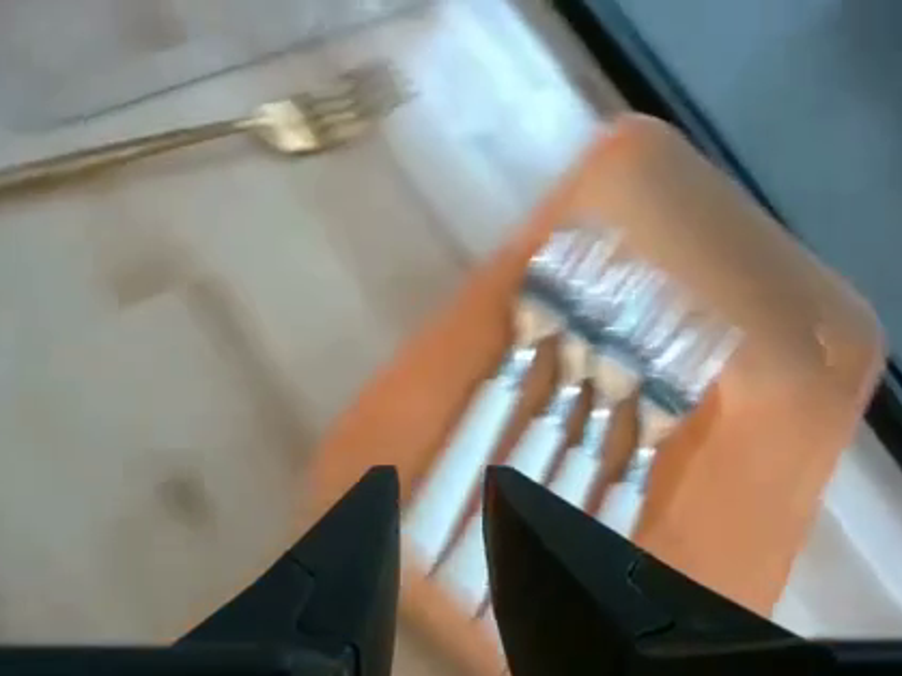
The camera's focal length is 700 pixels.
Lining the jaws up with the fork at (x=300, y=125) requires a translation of 4.8 centimeters left and 5.4 centimeters up.
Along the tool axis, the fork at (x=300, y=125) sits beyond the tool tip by 20.6 centimeters.
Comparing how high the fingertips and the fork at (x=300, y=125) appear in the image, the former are lower.
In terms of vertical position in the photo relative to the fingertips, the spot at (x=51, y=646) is further down.
